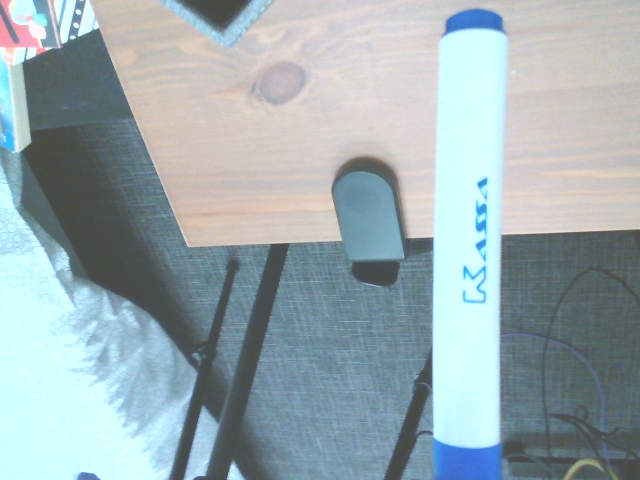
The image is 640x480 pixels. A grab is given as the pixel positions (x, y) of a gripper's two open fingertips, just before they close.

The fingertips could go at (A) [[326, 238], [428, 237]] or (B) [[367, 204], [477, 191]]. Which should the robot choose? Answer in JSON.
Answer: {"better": "A", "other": "finger_hits_object"}

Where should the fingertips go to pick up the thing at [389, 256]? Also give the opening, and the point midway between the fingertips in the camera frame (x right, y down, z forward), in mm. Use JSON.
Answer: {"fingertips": [[323, 213], [420, 208]], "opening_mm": 61, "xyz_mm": [31, -15, 377]}

